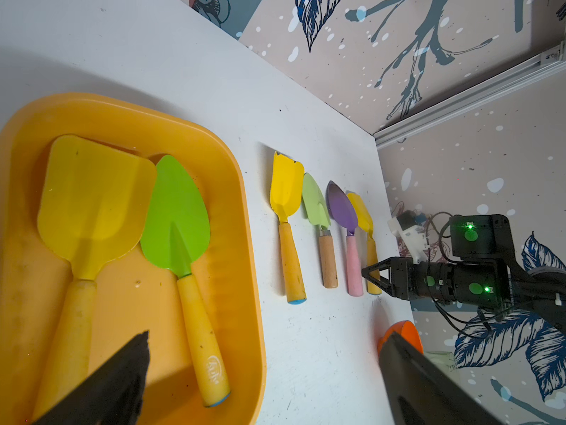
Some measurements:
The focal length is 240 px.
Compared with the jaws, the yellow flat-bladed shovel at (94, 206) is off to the left.
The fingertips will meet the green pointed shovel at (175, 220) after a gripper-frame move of 0.089 m left, 0.026 m down and 0.139 m forward.
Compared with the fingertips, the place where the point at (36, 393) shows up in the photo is lower.
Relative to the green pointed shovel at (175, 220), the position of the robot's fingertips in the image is lower.
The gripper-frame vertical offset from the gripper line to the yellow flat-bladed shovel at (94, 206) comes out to 0.006 m up.
